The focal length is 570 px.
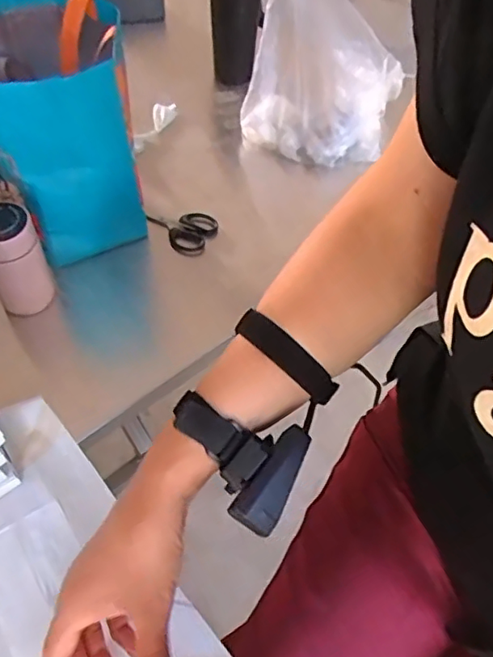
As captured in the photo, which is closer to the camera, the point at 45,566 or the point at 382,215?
the point at 382,215

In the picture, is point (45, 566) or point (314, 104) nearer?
point (45, 566)

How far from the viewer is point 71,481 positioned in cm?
51.1

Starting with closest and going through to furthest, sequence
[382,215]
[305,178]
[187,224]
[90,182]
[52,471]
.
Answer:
1. [382,215]
2. [52,471]
3. [90,182]
4. [187,224]
5. [305,178]

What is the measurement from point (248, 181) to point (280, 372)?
54.6 cm

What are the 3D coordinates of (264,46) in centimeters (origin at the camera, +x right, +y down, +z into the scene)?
(2.6, -40.6, 82.6)

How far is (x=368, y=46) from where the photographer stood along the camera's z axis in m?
0.806

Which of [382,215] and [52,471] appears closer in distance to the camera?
[382,215]

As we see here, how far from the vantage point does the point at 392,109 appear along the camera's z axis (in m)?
0.943

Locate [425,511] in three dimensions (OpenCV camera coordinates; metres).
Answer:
(0.141, 0.144, 0.455)

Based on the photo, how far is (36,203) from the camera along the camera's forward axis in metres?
0.667

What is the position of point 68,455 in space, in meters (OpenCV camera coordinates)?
(-0.163, 0.116, 0.518)

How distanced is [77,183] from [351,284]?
1.376 ft

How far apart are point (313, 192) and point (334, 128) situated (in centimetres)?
9.5

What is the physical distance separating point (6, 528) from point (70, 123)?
1.336 feet

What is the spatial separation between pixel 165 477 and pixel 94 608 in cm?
9.1

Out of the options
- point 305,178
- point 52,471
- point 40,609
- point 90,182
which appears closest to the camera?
point 40,609

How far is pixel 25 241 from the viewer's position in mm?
598

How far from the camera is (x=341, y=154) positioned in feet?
2.806

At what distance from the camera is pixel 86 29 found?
651 mm

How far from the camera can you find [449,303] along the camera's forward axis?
0.314 metres

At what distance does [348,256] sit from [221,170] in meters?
0.562

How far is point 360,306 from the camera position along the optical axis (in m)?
0.378
